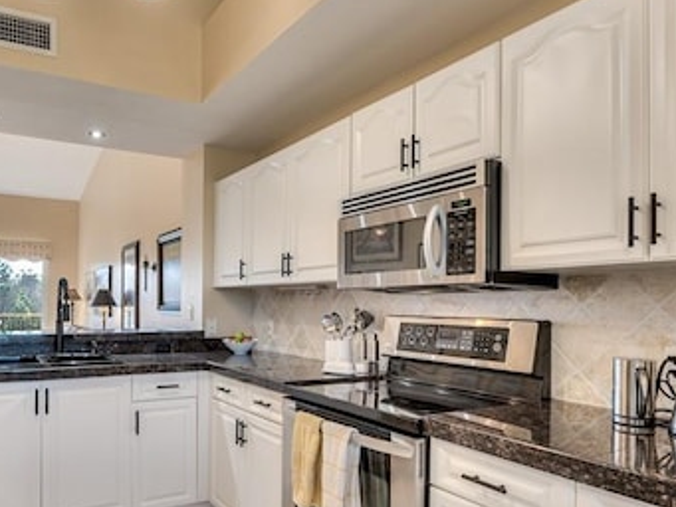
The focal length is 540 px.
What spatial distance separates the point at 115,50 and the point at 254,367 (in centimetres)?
180

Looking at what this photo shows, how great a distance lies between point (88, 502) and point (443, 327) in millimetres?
2026

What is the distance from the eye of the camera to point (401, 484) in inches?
66.6

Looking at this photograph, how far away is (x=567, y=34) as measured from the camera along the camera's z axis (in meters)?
1.79

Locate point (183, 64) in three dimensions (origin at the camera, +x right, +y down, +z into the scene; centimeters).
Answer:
(-86, -102, 293)

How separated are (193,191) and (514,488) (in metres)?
2.99

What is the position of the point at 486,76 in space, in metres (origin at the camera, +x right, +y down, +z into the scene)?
(0.48, -0.59, 2.02)

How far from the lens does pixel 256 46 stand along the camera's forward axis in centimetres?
253

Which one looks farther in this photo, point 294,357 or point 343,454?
point 294,357

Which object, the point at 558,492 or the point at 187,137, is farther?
the point at 187,137

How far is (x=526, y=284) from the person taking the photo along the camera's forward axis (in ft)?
6.67

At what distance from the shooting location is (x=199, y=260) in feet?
12.1

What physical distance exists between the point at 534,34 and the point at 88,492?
111 inches

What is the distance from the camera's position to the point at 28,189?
774 centimetres

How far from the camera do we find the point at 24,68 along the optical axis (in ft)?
7.91

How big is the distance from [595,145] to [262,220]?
1.90m

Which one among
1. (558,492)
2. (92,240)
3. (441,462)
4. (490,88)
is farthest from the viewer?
(92,240)

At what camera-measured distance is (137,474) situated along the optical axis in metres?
2.75

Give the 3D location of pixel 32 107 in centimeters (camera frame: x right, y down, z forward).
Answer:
(-172, -83, 287)

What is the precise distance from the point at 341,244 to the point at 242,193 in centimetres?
109

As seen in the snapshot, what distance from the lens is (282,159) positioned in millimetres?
3062

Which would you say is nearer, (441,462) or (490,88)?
(441,462)

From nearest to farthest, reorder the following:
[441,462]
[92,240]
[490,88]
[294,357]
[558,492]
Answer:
[558,492], [441,462], [490,88], [294,357], [92,240]
